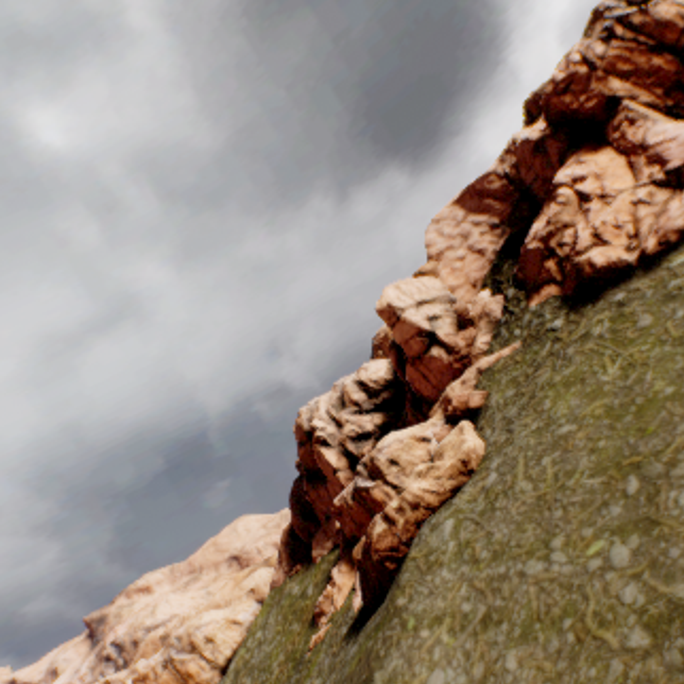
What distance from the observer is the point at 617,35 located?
145 feet

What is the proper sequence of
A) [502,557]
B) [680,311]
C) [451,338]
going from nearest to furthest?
[502,557] → [680,311] → [451,338]

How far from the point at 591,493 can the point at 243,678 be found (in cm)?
3845

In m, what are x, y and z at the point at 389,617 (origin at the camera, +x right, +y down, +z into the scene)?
(2.26, 13.06, 30.43)

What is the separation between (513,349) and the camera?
4242 cm

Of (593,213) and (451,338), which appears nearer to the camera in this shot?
(593,213)

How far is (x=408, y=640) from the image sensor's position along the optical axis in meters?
28.1

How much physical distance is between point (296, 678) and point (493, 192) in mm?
38541

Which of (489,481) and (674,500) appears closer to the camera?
(674,500)

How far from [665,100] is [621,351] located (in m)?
18.8

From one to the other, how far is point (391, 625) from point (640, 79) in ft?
117

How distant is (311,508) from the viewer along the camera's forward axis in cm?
6229

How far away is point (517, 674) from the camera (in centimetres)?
2270

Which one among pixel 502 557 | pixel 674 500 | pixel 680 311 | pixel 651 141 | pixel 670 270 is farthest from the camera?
pixel 651 141

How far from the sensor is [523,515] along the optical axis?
29121mm

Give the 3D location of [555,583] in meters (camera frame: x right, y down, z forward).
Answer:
(8.20, 9.31, 24.72)

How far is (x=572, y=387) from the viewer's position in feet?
112

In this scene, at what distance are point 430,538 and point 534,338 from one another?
14610mm

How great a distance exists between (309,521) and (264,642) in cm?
1172

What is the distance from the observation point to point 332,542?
56759 mm

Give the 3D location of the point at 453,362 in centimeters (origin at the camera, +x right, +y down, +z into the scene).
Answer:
(809, 177, 4905)

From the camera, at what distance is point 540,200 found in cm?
4994

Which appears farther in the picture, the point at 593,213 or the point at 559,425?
the point at 593,213
